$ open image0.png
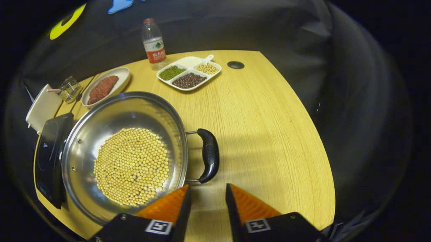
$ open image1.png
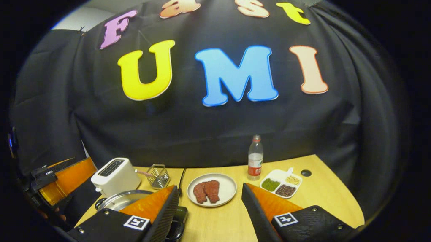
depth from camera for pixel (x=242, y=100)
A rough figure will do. 59 cm from the camera.
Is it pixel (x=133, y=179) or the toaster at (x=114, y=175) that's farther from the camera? Pixel (x=133, y=179), by depth.
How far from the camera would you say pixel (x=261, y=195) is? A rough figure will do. 11 cm or so.
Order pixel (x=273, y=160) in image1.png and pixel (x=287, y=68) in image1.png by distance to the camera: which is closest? Pixel (x=287, y=68) in image1.png is closest.
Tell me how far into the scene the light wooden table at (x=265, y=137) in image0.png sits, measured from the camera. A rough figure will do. The depth is 24 cm.
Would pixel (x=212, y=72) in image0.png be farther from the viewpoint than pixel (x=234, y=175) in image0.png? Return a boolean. True
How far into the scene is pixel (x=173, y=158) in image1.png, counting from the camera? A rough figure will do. I'd estimate 67 cm.
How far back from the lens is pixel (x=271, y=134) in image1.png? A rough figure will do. Looks like 61 cm.
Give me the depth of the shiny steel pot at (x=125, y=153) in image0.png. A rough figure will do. Looks like 20 cm.
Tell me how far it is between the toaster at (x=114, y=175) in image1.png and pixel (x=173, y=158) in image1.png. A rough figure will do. Roughly 34 cm.
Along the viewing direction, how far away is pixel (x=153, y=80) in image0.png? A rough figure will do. Around 37 cm.
